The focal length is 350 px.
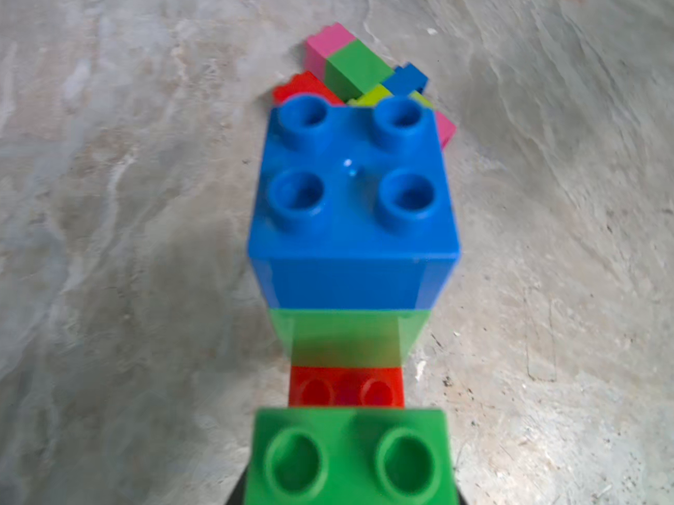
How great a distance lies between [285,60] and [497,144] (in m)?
0.180

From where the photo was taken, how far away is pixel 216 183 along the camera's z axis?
0.764 ft

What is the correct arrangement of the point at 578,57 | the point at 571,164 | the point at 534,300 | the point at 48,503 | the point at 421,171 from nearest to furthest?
the point at 421,171 < the point at 48,503 < the point at 534,300 < the point at 571,164 < the point at 578,57

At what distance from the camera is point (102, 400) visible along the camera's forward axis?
18.3 cm

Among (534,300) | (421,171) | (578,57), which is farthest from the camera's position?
(578,57)

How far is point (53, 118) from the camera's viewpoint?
0.236 m

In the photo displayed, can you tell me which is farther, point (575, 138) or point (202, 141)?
point (575, 138)

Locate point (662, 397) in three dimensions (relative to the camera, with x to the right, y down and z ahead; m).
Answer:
(0.204, 0.085, 0.216)

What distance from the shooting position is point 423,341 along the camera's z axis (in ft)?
0.693

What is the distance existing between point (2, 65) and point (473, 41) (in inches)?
14.59

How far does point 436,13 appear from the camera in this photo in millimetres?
319

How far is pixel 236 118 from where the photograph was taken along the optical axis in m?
0.252

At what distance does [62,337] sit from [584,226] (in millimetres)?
342

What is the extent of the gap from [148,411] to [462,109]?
290 mm

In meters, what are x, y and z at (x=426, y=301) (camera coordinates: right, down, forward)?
(0.017, 0.009, 0.066)

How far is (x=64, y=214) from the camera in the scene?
0.214 meters

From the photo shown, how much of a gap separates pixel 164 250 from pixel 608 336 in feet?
0.943

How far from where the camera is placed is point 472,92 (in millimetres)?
289

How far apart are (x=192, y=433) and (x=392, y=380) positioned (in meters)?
0.139

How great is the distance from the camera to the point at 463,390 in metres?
0.204

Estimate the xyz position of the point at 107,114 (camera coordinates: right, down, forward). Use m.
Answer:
(-0.158, -0.089, 0.241)

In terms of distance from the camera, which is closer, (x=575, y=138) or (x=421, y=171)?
(x=421, y=171)

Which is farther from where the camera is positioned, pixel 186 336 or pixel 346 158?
pixel 186 336
